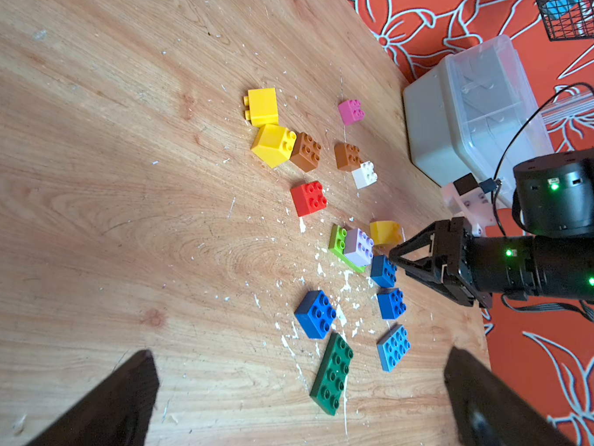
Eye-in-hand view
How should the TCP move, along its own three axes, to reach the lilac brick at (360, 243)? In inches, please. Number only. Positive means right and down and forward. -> [3.0, 4.8, 9.2]
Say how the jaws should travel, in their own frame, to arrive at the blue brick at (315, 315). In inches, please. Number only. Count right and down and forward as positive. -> [0.7, 5.5, 5.8]
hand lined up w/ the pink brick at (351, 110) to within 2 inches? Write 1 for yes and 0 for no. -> 0
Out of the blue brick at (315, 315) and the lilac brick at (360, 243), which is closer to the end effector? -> blue brick
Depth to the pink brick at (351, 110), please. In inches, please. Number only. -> 17.8
